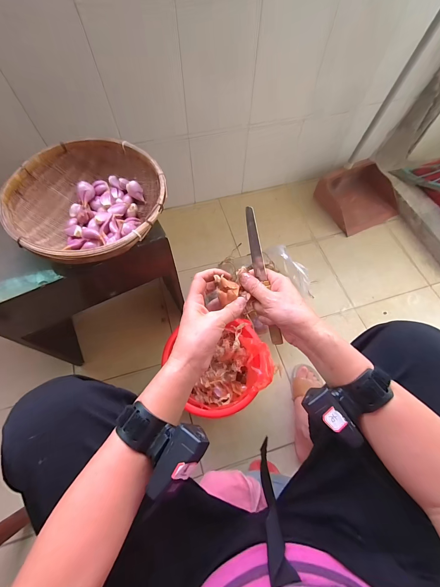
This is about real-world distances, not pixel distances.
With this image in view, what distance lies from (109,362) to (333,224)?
95.7 centimetres

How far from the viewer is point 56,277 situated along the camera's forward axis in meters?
0.436

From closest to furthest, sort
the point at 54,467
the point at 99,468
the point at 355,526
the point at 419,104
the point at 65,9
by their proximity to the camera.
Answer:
the point at 99,468
the point at 54,467
the point at 355,526
the point at 65,9
the point at 419,104

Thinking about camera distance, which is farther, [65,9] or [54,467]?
[65,9]

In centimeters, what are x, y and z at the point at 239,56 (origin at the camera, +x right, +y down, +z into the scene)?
(5.1, -62.0, 67.1)

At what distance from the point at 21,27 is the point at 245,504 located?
102.6 centimetres

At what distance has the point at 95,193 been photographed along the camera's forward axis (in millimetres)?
481

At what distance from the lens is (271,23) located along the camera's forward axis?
621 millimetres

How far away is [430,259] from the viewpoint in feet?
3.086

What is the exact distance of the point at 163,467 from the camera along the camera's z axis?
25.0 cm

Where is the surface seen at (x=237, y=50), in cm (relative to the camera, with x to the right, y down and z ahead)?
(4.5, -62.4, 65.9)

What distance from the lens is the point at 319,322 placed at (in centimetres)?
30.8

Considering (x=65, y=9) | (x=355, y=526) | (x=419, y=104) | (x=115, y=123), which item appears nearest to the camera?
(x=355, y=526)

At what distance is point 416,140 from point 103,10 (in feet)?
3.678

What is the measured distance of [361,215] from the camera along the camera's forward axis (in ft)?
3.397

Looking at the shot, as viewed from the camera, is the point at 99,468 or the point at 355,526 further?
the point at 355,526

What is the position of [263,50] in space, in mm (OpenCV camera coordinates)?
(113, -630, 665)

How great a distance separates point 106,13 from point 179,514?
0.943 meters

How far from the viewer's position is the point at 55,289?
76.2 centimetres

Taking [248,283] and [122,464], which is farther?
[248,283]

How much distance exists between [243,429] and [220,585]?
1.389ft

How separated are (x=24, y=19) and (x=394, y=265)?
1.172m

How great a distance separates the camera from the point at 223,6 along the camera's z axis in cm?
57.9
